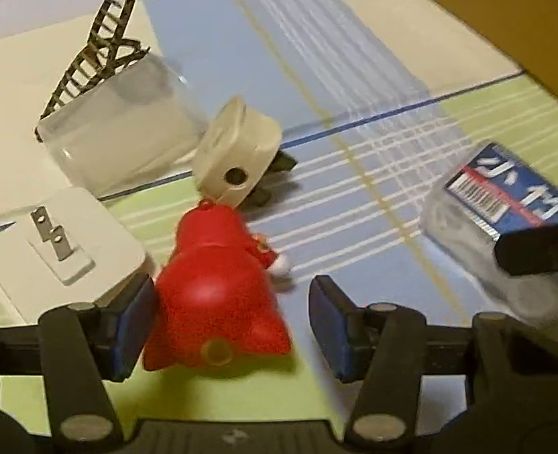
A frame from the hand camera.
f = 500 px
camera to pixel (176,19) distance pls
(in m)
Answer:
0.324 metres.
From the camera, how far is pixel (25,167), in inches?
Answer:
9.4 inches.
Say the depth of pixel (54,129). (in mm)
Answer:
217 millimetres.
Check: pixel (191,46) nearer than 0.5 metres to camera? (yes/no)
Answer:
Yes.
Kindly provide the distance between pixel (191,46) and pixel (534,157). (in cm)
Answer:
22.8 centimetres.
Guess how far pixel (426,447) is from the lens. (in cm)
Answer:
6.3 centimetres.
